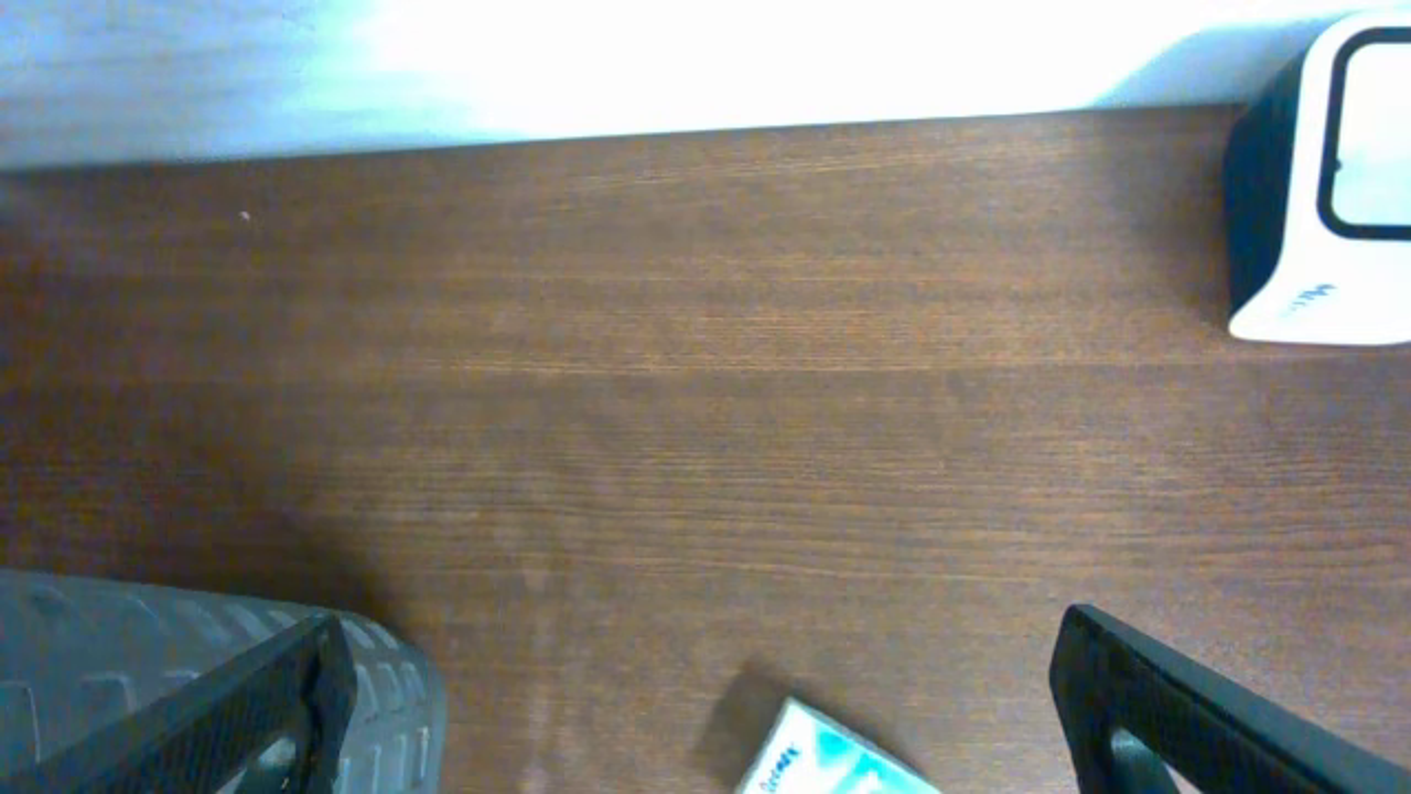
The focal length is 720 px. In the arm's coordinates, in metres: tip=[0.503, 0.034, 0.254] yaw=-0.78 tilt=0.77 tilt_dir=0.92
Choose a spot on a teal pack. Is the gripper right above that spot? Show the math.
Teal pack: pixel (827, 757)
Going straight down, the gripper lands at: (769, 632)
Gap right in the picture ≈ 0.025 m
Gap up in the picture ≈ -0.050 m
Picture right, in the arm's axes = (cos(yaw), sin(yaw)) = (cos(-0.78), sin(-0.78)) = (0.711, -0.703)
Picture up, in the arm's axes = (-sin(yaw), cos(yaw)) = (0.703, 0.711)
Move = gap right * picture right + gap up * picture up = 0.025 * (0.711, -0.703) + (-0.050) * (0.703, 0.711) = (-0.017, -0.053) m
New position = tip + move = (0.503, 0.034) + (-0.017, -0.053) = (0.486, -0.019) m
Length of the move = sqrt((-0.017)^2 + (-0.053)^2) = 0.056 m
Lined up (within 0.02 m)? 0.056 >= 0.02, so no
